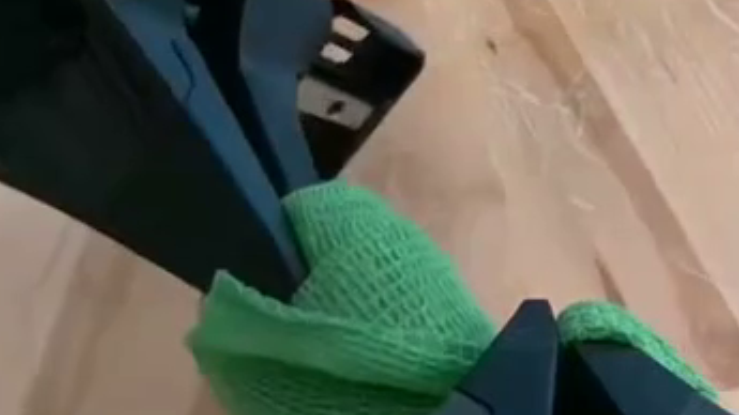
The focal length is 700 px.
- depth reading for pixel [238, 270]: 13.1 centimeters.
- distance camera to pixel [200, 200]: 13.1 centimeters.
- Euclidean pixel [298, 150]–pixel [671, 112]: 13.1 centimeters.
